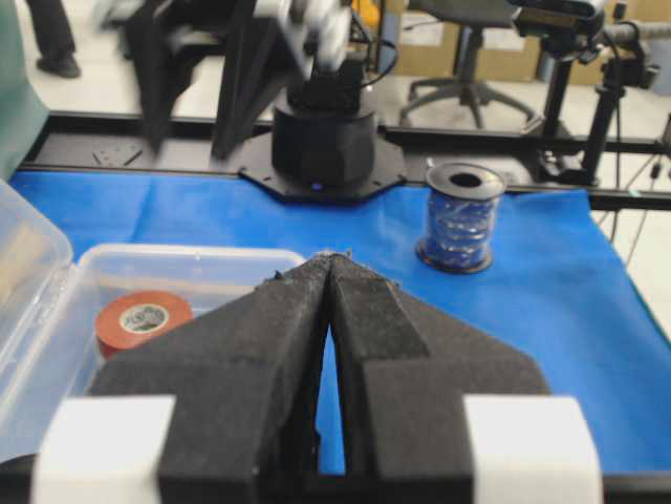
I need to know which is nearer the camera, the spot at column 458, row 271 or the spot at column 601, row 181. The spot at column 458, row 271
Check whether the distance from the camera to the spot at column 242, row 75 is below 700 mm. Yes
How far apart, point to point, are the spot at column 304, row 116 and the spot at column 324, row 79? 44 mm
